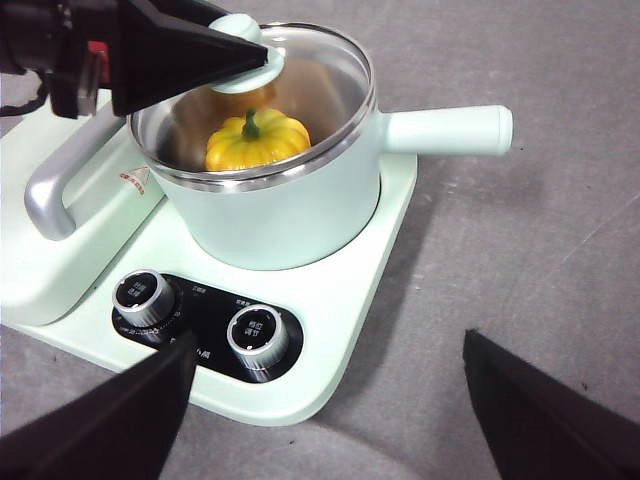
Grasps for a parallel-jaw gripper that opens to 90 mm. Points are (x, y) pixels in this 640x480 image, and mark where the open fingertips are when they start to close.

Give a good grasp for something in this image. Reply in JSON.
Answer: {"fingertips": [[106, 282], [189, 330]]}

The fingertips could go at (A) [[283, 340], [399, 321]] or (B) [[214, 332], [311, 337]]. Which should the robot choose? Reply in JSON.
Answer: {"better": "B", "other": "finger_hits_object"}

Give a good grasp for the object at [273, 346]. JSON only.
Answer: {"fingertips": [[218, 316], [310, 364]]}

